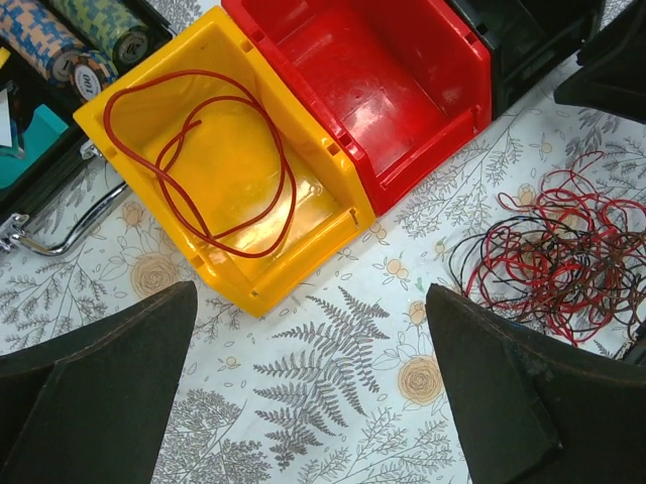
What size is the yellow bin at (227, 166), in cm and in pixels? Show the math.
Actual span ~ 18.1 cm
Opposite edges: (148, 58), (314, 267)
Apparent span = sqrt((314 - 148)**2 + (267 - 58)**2) = 267 px
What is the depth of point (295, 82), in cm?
25.7
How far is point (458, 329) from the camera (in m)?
0.118
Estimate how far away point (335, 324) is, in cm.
33.1
